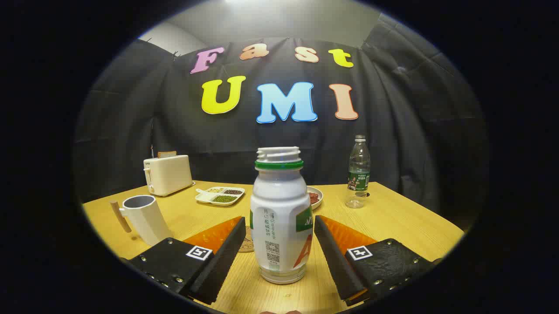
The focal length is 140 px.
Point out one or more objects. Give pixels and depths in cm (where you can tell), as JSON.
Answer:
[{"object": "cup", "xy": [146, 218]}, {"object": "uncapped bottle", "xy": [280, 218], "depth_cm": 10.4}, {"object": "table", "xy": [393, 218], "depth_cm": 24.1}]

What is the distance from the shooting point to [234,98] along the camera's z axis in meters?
0.690

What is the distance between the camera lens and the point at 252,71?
66.2cm

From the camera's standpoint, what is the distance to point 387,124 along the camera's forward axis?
65.6cm

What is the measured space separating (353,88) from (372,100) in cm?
13.9

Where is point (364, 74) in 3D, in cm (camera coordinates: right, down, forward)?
(52.7, -65.2, 63.3)

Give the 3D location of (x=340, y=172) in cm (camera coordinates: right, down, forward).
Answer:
(31.0, 6.3, 72.1)

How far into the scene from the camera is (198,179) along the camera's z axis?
0.762 metres

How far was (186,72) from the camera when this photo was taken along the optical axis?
0.679 meters

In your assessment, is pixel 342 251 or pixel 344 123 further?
pixel 344 123

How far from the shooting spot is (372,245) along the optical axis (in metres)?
0.066

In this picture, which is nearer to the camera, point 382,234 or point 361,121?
point 382,234

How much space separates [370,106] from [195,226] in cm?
98.5

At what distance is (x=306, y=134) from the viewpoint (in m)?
0.700

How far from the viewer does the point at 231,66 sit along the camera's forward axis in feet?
2.168

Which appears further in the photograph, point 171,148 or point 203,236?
point 171,148

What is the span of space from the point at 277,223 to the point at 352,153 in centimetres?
33.3

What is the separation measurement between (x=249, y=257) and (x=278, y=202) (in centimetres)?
15.9
